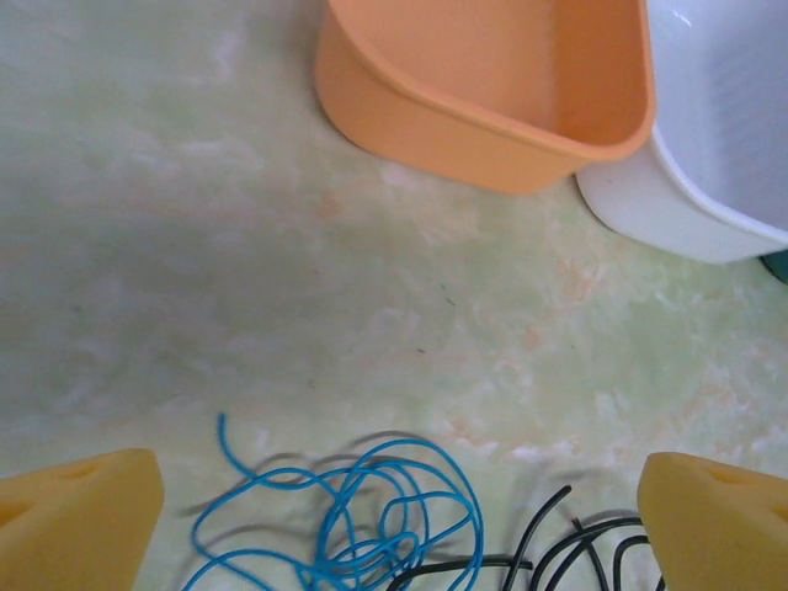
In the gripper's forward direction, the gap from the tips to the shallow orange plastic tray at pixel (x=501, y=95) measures 0.235 m.
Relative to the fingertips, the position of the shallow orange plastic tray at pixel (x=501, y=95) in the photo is higher.
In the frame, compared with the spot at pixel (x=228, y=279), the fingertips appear lower.
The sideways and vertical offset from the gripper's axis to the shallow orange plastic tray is 0.057 m to the right and 0.037 m up.
